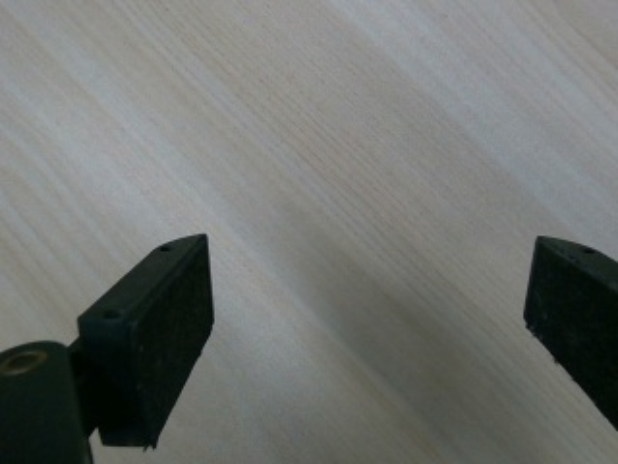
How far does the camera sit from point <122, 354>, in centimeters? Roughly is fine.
6
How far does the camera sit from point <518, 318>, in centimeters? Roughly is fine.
14
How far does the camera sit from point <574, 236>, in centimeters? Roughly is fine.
13
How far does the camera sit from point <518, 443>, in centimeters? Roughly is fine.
14
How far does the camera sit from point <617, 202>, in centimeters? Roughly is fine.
13
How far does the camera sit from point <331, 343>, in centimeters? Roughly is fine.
15
